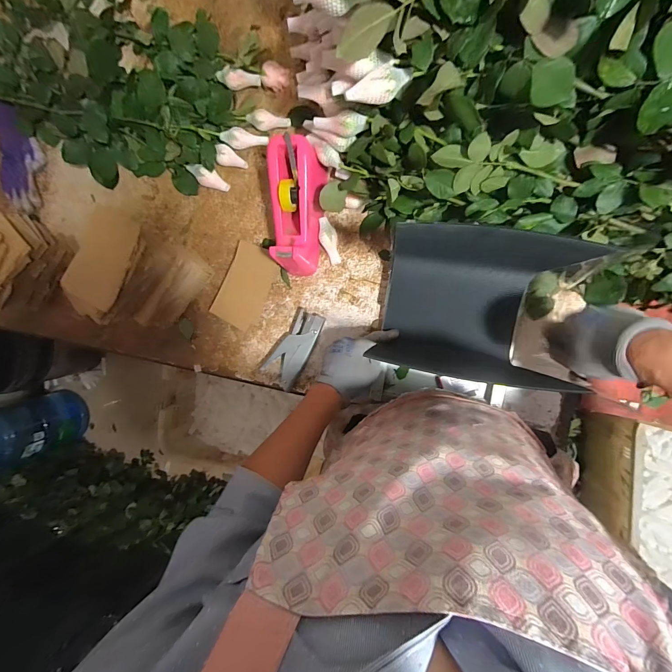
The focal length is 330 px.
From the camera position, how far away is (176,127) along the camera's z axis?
589 millimetres

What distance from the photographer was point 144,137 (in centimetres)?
60.3

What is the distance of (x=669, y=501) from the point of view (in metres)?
1.027

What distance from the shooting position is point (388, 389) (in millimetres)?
595

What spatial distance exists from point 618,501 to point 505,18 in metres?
1.349

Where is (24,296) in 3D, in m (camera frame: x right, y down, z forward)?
(-0.580, -0.074, 0.620)

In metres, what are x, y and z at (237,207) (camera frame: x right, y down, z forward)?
(-0.185, -0.242, 0.625)

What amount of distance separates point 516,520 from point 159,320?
609 mm

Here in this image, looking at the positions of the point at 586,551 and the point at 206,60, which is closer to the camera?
the point at 586,551

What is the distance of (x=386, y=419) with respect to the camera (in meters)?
0.420

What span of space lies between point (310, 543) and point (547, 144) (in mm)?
521

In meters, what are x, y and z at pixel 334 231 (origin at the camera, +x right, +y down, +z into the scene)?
(-0.002, -0.184, 0.577)

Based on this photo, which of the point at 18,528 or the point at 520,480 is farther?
the point at 18,528

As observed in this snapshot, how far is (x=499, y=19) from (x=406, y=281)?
0.316 metres

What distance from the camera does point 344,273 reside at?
0.602m

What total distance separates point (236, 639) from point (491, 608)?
132 millimetres

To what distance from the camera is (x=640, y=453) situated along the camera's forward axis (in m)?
0.958

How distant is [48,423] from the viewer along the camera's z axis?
1409 millimetres

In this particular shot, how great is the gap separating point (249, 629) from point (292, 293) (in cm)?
50.2

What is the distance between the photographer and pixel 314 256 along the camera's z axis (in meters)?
0.601

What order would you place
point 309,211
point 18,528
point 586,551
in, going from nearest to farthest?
point 586,551
point 309,211
point 18,528

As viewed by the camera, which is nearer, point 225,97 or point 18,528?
point 225,97

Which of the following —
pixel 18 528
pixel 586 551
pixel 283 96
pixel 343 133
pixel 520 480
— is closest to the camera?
pixel 586 551
